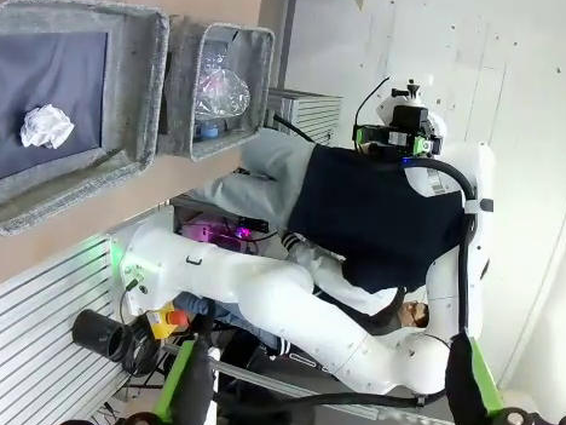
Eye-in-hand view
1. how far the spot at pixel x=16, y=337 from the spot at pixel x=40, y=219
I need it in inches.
15.0
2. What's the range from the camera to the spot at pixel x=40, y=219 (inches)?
15.9
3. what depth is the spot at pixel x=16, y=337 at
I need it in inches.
25.3
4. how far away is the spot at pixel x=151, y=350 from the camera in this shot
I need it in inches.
41.5
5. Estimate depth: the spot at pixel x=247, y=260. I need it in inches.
35.3
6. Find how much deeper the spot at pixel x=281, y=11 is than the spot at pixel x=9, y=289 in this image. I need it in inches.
103.1
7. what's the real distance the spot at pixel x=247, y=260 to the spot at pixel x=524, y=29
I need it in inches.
123.8
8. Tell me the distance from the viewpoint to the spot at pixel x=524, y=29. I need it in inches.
112.1
